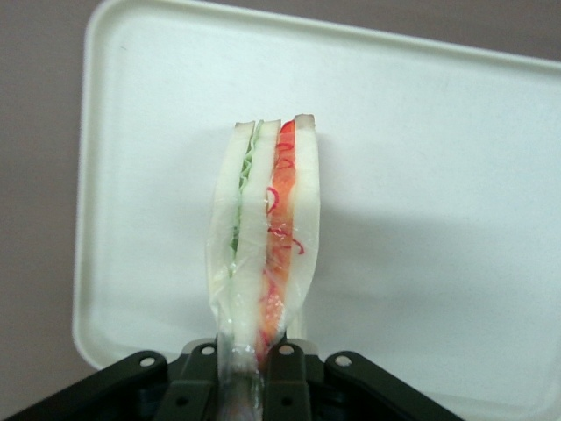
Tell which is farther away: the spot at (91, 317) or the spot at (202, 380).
spot at (91, 317)
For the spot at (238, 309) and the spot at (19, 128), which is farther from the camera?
spot at (19, 128)
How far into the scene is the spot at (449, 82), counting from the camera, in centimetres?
22.6
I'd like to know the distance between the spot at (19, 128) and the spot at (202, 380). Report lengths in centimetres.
23.9
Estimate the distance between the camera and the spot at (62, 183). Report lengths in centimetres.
24.3
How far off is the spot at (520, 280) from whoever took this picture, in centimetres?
25.1
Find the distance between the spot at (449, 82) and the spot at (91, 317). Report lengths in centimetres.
30.9
